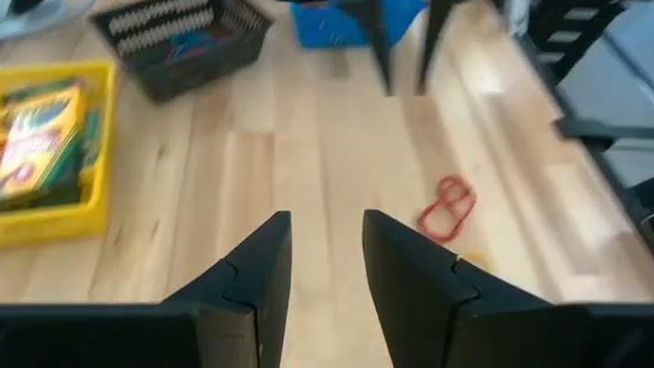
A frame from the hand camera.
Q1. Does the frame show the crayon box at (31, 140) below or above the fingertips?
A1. above

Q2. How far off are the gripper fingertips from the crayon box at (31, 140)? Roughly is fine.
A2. 11 inches

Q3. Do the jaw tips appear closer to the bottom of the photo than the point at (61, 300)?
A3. no

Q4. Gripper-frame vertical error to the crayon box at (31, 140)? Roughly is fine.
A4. 1 inch down

